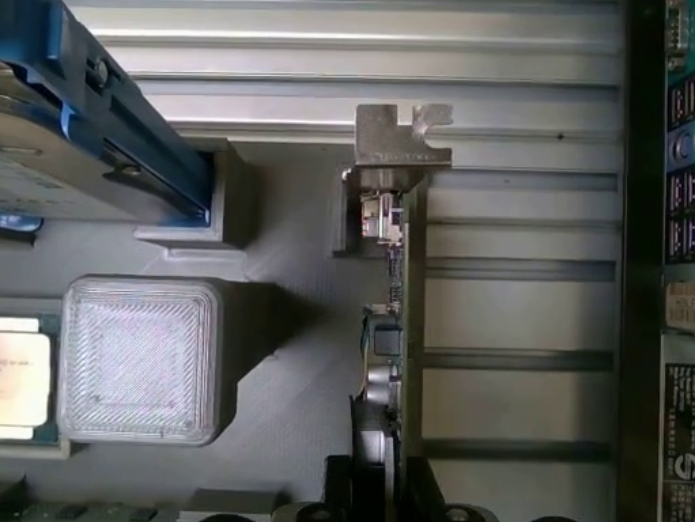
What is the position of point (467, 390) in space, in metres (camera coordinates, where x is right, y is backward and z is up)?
(0.052, -0.235, -0.057)

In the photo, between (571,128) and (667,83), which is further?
(571,128)

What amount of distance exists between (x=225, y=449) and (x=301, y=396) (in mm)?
40

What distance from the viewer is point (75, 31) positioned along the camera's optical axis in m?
0.09

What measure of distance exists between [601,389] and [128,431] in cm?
21.1

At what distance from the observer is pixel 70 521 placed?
0.663 feet

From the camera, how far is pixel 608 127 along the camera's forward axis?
242 mm

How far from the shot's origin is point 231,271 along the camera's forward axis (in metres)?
0.23

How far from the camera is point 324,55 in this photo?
0.799 ft

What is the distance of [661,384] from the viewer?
0.21 meters

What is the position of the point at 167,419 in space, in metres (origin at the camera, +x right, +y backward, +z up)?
(-0.030, -0.088, -0.026)

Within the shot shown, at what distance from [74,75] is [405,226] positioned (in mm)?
82

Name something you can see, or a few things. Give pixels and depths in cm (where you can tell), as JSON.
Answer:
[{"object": "processor chip", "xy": [0, 375], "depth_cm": 21.2}, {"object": "grey holder tray", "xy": [297, 344], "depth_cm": 23.1}, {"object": "silver bracket", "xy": [400, 142]}, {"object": "ribbed translucent block", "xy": [143, 360], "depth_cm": 8.8}, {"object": "gpu", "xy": [403, 322]}, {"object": "narrow memory stick", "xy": [38, 513], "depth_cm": 21.1}]

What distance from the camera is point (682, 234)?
0.680 ft

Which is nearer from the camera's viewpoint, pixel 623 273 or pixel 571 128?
pixel 623 273

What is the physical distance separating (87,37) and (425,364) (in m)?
0.18

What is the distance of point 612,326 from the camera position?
0.777 ft
